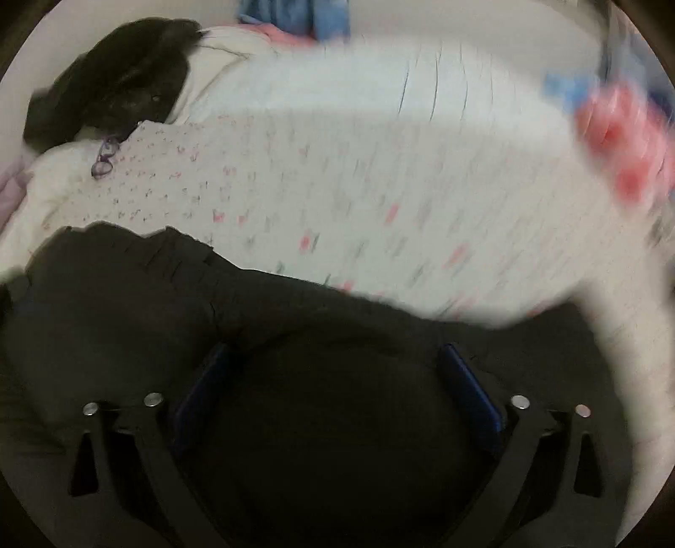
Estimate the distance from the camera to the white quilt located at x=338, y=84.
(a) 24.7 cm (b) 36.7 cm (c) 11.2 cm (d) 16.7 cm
b
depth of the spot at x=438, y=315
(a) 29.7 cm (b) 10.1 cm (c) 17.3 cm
c
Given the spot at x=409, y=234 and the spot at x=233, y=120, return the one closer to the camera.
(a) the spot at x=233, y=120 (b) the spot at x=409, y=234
b
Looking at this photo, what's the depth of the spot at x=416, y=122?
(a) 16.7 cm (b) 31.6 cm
b
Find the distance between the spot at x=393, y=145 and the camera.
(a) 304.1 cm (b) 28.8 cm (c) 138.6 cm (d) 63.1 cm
b
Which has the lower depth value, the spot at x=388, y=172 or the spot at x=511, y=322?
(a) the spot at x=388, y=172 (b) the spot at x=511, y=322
b
